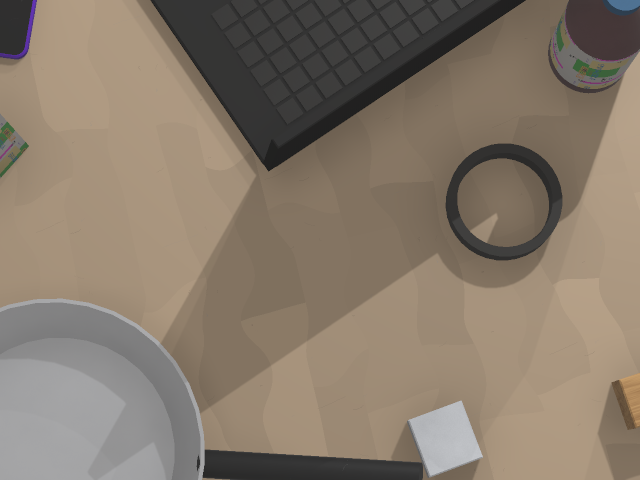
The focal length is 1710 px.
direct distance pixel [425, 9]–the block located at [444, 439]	0.35 m
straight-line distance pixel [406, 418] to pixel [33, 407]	0.30 m
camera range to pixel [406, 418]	1.36 m
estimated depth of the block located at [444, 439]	1.33 m
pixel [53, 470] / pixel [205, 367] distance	0.14 m
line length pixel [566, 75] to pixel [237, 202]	0.28 m
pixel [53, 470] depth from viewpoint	1.35 m
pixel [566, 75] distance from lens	1.37 m
